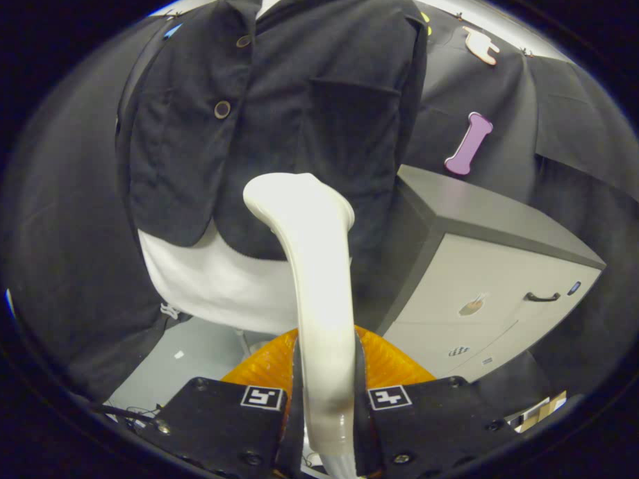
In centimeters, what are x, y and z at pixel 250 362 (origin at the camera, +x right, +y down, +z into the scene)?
(-3.4, 6.8, 8.8)

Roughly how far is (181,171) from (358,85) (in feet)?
0.752

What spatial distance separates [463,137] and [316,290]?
2.876 ft

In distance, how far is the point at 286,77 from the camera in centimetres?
17.8

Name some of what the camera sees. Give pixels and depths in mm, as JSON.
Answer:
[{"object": "gray cabinet", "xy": [492, 291], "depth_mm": 211}, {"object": "dark jacket", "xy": [277, 112], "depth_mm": 200}]

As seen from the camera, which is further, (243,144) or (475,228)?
(243,144)

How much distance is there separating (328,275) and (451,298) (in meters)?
0.188

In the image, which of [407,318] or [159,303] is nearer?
[407,318]

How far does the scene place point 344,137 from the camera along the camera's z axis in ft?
0.704

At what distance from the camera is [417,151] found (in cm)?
68.0

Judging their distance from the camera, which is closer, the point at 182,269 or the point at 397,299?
the point at 397,299

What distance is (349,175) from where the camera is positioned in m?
0.234

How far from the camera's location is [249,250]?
265 millimetres

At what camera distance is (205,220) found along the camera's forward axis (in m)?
0.237

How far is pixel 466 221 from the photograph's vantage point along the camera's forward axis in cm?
16.9

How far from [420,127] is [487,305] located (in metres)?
0.688

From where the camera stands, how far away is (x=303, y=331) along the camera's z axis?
10.9 cm

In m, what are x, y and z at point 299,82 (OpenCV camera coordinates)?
(-0.025, -0.194, 0.182)
